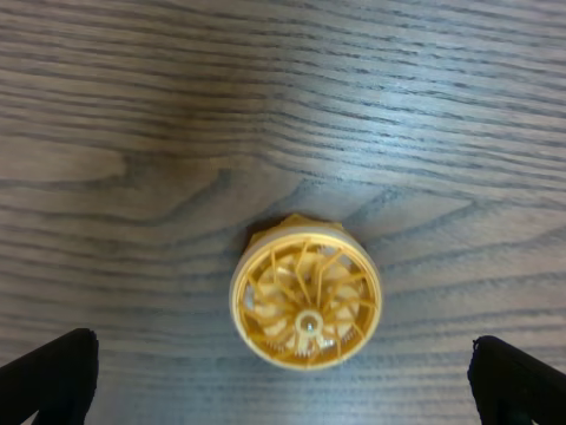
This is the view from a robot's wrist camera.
After going 0.02 m forward, am I still short of the yellow round toy at (304, 287)?
Yes.
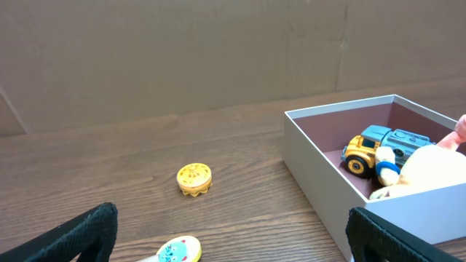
After going 0.43 m forward, am I still short of the yellow round toy at (194, 175)?
No.
